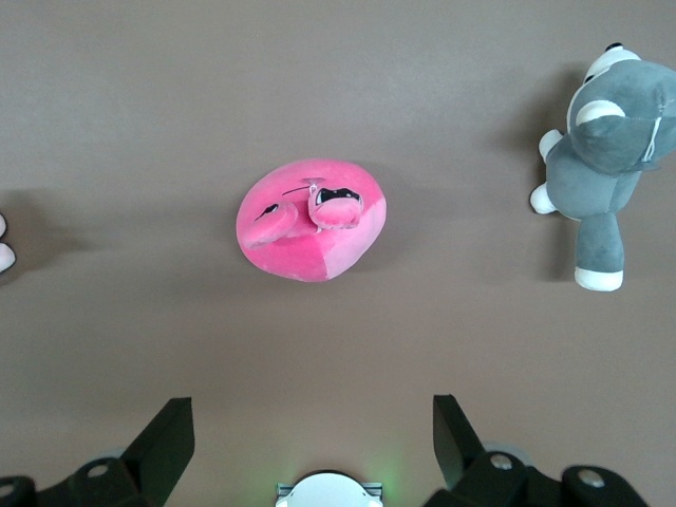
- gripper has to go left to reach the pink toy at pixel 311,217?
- Yes.
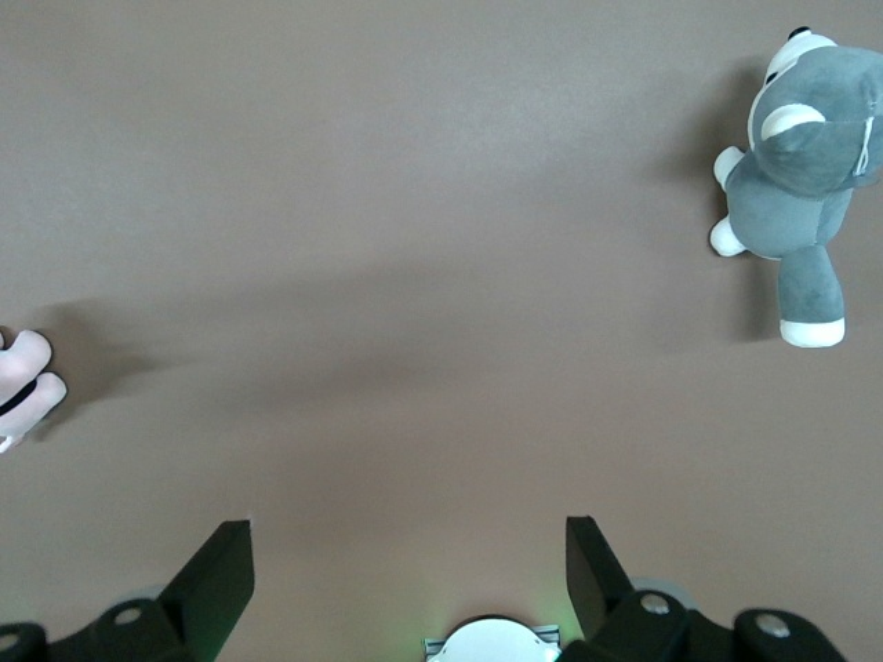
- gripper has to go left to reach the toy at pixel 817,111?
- No.
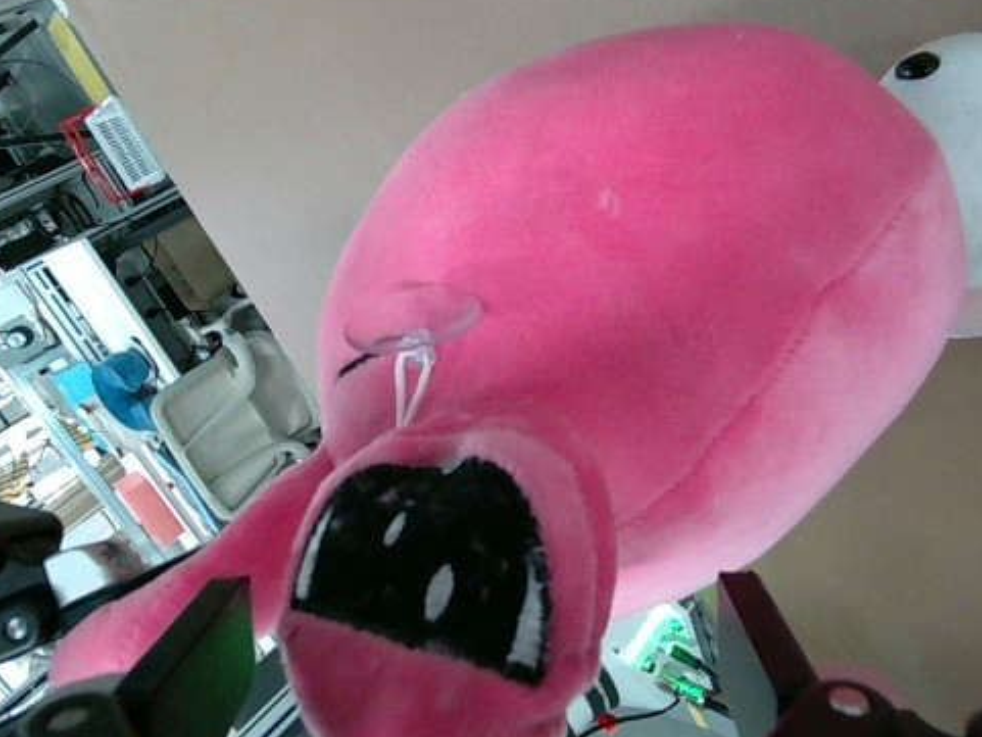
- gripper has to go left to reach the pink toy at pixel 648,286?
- No.
